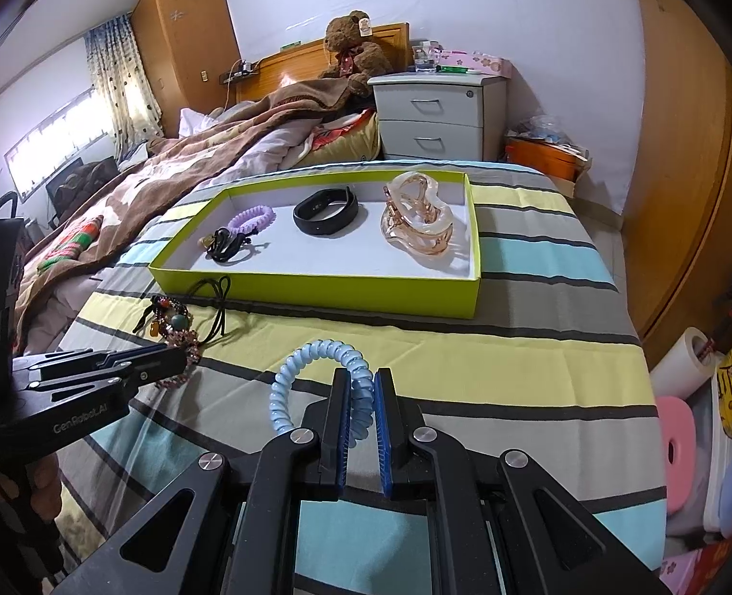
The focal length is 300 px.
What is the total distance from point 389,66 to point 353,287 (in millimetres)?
1253

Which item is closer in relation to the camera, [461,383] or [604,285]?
[461,383]

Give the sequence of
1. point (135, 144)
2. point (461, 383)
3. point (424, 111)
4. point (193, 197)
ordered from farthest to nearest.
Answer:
point (135, 144)
point (424, 111)
point (193, 197)
point (461, 383)

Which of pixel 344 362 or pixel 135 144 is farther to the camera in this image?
pixel 135 144

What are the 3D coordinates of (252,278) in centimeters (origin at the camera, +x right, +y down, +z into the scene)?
(-7.6, -1.3, 18.9)

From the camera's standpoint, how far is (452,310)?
0.172 metres

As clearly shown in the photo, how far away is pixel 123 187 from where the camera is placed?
2.840 ft

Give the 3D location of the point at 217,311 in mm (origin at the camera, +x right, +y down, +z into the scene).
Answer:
(-107, 10, 195)

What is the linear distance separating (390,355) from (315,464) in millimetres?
100

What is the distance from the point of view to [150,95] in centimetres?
159.4

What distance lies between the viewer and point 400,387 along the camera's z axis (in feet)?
0.498

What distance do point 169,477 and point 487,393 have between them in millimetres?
189

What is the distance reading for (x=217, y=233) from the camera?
10.68 inches

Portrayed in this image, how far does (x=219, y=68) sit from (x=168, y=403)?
7.985ft

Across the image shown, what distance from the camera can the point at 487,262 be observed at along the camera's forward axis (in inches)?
8.24

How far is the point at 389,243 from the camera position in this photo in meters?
0.237

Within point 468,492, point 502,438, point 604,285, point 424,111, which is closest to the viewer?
point 468,492

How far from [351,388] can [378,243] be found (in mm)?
148

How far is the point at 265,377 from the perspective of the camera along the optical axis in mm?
167

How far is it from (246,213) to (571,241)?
33.4 centimetres

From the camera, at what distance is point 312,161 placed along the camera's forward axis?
2.799ft

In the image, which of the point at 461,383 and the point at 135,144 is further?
the point at 135,144

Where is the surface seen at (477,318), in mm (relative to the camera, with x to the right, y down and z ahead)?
(69, 13, 175)
